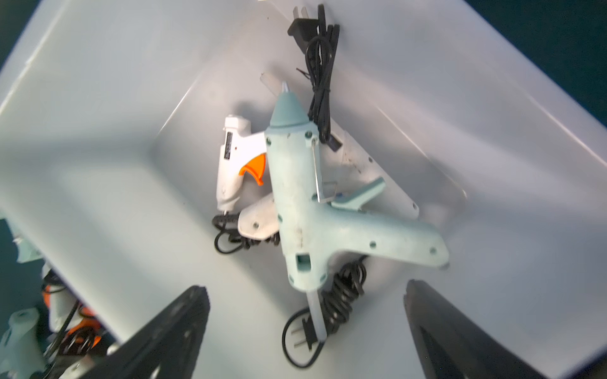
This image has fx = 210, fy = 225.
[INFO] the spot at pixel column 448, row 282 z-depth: 20.0cm
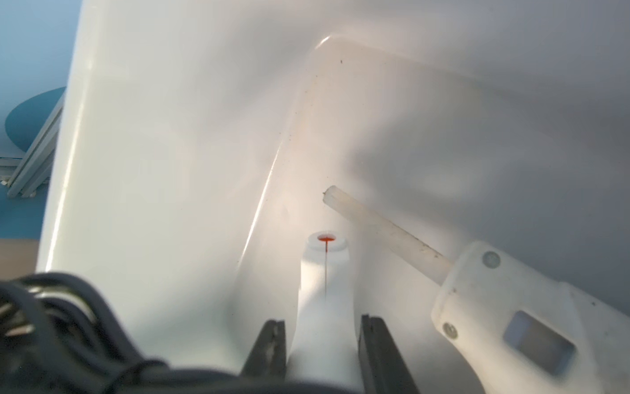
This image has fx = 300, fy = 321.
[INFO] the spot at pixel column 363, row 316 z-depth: 9.7cm
